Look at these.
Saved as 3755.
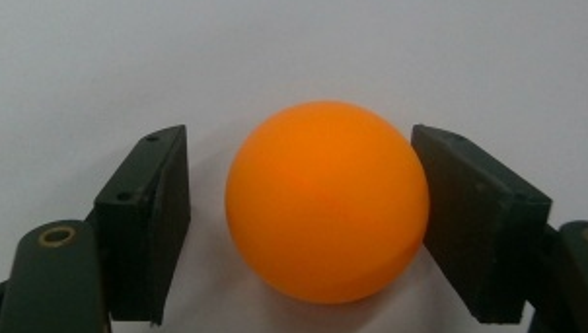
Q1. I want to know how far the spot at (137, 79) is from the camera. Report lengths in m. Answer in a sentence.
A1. The camera is 0.123 metres from the spot at (137, 79).

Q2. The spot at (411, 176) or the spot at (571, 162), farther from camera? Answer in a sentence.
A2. The spot at (571, 162) is further.

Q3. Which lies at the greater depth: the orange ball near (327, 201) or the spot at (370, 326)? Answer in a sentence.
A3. The more distant is the spot at (370, 326).

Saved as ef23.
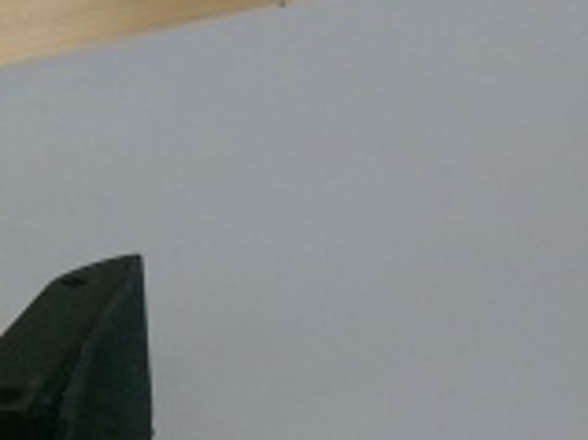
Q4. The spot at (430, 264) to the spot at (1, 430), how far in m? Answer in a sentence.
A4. I get 0.242 metres.

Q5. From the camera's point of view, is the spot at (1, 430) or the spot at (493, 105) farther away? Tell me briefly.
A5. Probably the spot at (493, 105).

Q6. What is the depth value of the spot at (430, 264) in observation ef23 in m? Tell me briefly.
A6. Close to 0.299 metres.

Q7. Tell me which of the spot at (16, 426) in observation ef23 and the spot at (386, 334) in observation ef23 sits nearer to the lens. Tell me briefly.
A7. The spot at (16, 426) in observation ef23.

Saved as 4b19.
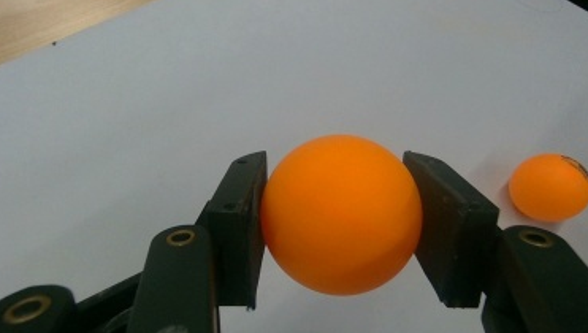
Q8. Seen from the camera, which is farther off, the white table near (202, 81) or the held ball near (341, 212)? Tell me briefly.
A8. The white table, by depth.

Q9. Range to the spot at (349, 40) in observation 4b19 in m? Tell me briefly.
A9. Estimated at 0.273 metres.

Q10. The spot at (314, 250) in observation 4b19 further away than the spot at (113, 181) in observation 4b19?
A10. No.

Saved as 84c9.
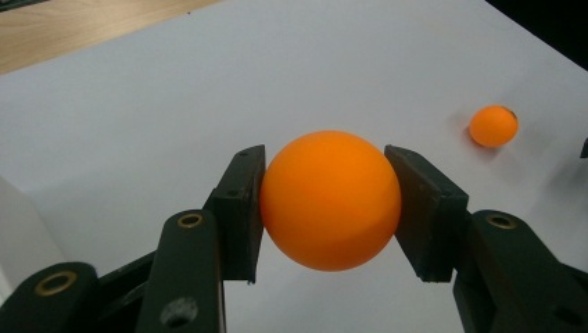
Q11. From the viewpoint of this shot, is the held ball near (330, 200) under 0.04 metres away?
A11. No.

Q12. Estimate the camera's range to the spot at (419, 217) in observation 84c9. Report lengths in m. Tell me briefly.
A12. Estimated at 0.081 metres.

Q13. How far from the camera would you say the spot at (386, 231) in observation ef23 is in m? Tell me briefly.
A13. 0.305 metres.

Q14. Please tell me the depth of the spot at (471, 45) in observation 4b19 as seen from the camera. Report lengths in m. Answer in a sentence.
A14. It's 0.289 metres away.

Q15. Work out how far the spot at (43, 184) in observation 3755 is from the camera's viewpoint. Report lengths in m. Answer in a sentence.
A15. The camera is 0.107 metres from the spot at (43, 184) in observation 3755.

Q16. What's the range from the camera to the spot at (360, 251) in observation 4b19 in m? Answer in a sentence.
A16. The spot at (360, 251) in observation 4b19 sits about 0.080 metres away.

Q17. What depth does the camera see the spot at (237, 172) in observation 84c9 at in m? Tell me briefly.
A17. 0.089 metres or so.

